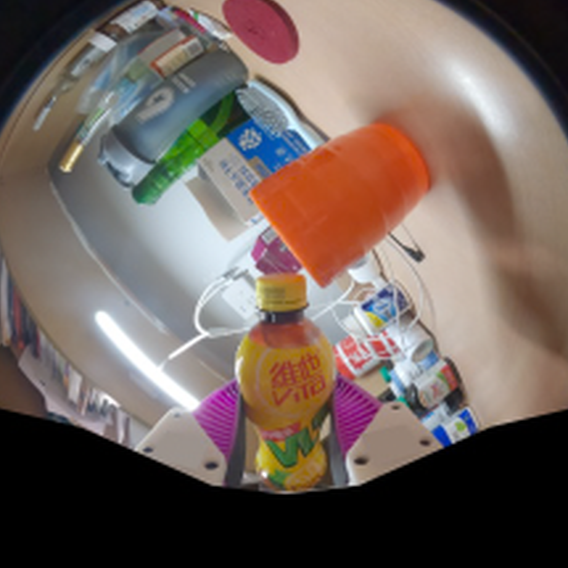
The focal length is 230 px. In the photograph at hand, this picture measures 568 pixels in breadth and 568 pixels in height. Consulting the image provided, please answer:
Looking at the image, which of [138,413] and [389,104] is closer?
[389,104]

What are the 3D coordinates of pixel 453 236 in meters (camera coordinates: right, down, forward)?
(0.119, -0.034, 0.128)

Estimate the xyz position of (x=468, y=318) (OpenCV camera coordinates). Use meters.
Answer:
(0.176, 0.033, 0.164)

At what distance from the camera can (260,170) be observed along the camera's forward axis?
26.8 centimetres

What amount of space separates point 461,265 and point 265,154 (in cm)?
25.7

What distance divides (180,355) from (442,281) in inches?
21.29

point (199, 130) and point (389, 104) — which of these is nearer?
point (389, 104)

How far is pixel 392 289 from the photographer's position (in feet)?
1.123

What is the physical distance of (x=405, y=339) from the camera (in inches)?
13.18

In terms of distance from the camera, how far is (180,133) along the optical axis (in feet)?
0.761

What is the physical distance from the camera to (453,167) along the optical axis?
0.280 ft

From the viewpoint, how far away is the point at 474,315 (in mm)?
151

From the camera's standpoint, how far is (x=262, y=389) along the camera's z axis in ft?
0.323

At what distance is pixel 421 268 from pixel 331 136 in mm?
167

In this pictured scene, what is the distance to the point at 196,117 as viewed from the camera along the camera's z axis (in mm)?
222

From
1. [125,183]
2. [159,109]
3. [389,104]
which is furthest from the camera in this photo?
[125,183]

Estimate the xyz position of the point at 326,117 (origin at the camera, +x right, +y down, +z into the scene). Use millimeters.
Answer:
(38, -152, 168)

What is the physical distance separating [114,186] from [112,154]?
0.421 metres

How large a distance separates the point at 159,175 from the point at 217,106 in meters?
0.145

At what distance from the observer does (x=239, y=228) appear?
0.303m

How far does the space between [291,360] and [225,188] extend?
0.803 feet

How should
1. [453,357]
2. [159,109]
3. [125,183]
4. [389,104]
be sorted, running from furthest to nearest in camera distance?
[453,357] → [125,183] → [159,109] → [389,104]

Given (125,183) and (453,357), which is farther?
(453,357)
